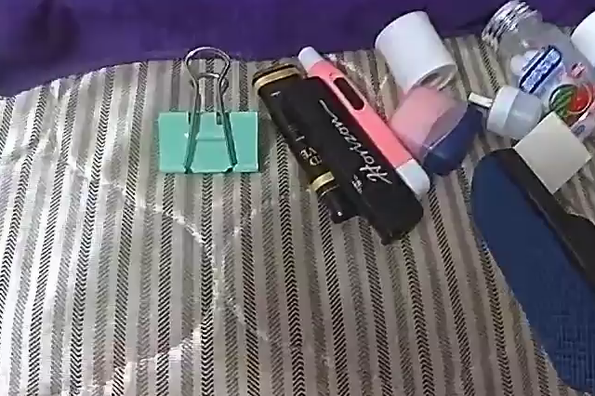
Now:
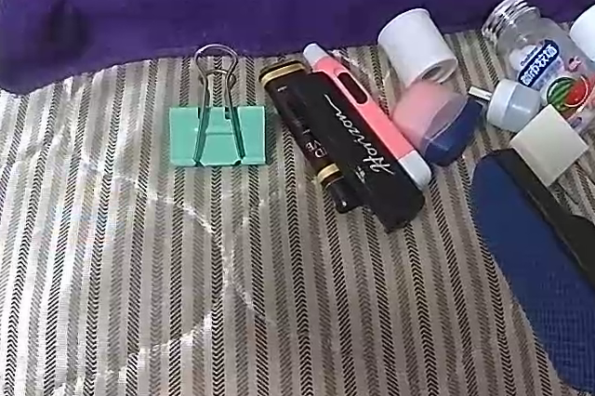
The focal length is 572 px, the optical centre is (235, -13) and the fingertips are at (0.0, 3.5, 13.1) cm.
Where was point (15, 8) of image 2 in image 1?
[1, 8]
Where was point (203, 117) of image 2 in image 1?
[194, 123]
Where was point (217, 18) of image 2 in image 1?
[208, 20]
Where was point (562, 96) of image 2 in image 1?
[565, 103]
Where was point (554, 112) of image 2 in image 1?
[557, 120]
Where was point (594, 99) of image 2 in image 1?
out of view
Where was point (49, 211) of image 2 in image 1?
[34, 218]
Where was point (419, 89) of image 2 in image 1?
[418, 95]
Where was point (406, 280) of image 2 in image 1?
[403, 293]
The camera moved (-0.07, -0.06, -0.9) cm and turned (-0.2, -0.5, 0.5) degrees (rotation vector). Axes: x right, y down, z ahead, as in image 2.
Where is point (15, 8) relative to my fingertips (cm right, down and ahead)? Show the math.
In image 1: (1, 8)
Lens distortion: too large to triangulate
Depth by eye ~ 25.0 cm
Right of the camera ~ -10.2 cm
Down from the camera ~ 1.0 cm
Offset = (right, down, depth) - fingertips = (-10.2, 1.0, 25.0) - (0.0, 3.5, 13.1) = (-10.2, -2.5, 11.9) cm
Would the fingertips close on that exact spot? no
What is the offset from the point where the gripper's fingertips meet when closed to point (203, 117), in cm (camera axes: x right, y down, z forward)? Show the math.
In image 1: (194, 123)
Lens distortion: small
With the camera's turn undone = (194, 123) rotated by (0.2, 0.5, -0.5) degrees = (200, 121)
Shift in y = 121 - 117 = 4 px, too small to triangulate
Depth by eye ~ 23.9 cm
Right of the camera = (x - centre x) * depth / focal length = (203 - 235) * 23.9 / 572 = -1.3 cm
Down from the camera = (y - centre y) * depth / focal length = (117 - (-13)) * 23.9 / 572 = 5.4 cm
Offset = (right, down, depth) - fingertips = (-1.3, 5.4, 23.9) - (0.0, 3.5, 13.1) = (-1.3, 1.9, 10.8) cm
Would the fingertips close on that exact spot? no
